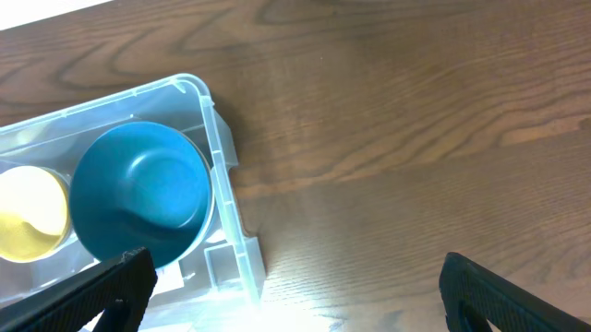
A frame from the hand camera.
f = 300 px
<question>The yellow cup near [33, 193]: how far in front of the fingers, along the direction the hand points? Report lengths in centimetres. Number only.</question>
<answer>26.0</answer>
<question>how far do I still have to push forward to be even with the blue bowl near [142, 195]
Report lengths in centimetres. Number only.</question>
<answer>27.0</answer>
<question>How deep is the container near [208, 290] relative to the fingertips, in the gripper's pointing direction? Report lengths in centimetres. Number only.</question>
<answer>23.1</answer>
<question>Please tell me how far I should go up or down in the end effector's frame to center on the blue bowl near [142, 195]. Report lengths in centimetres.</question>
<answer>down 13.0</answer>
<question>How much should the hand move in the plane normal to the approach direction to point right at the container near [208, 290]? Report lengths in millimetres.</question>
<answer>left 118, down 258</answer>
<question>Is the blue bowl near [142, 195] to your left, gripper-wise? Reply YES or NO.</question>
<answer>YES</answer>
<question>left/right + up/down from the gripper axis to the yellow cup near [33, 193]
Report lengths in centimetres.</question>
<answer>left 33.8, down 12.2</answer>
